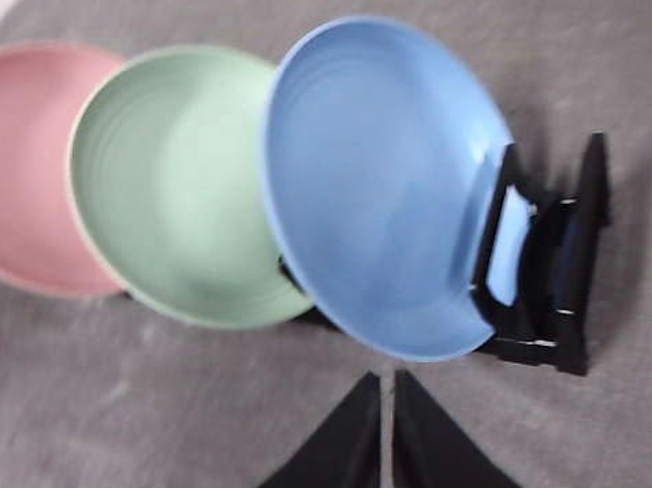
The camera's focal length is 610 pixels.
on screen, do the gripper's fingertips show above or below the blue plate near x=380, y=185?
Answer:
below
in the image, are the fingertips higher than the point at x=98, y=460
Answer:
yes
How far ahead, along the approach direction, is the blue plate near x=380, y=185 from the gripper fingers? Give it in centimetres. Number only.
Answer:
24.8
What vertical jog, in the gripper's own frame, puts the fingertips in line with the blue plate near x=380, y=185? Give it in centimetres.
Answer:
down by 2.7
